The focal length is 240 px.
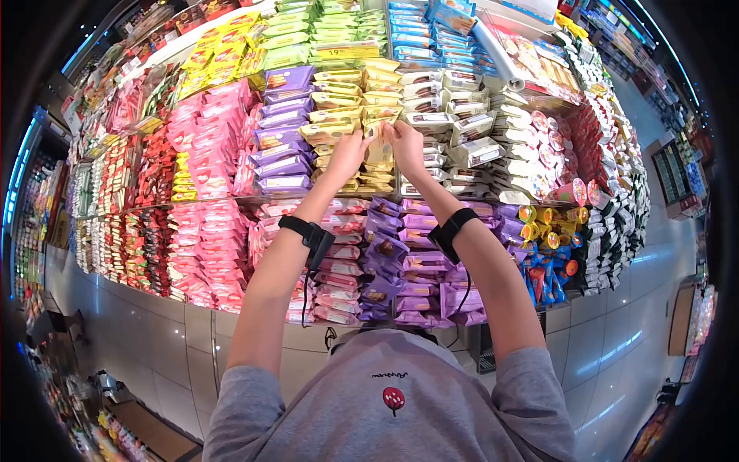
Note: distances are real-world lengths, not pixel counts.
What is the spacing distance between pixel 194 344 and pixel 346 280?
189.2 cm

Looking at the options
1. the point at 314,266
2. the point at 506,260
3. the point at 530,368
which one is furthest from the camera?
the point at 314,266

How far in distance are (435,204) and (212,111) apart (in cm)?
55.7

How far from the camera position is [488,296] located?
0.26 m

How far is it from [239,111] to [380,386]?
604 millimetres

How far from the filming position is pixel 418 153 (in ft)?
1.25

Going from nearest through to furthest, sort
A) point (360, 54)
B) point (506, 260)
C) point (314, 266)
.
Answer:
1. point (506, 260)
2. point (314, 266)
3. point (360, 54)

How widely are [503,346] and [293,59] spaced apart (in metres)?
0.64

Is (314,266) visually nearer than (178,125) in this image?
Yes

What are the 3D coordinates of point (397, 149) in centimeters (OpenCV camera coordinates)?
(5.9, -14.2, 38.7)

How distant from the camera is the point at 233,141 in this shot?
0.46m

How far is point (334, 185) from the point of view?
368 mm

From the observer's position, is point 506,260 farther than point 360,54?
No

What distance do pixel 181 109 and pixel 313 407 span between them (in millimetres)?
717

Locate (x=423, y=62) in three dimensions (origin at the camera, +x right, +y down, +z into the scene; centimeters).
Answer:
(13.6, -38.3, 42.2)

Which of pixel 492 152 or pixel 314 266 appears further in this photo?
pixel 492 152

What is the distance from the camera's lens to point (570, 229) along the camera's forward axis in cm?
48.8

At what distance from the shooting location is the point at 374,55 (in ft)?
1.38

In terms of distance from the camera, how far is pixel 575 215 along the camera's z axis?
1.512 feet

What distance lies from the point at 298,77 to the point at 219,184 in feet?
0.95

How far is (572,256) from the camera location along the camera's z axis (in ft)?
1.68

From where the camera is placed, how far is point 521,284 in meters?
0.23

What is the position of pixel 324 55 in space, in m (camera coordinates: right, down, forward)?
(-0.091, -0.412, 0.433)
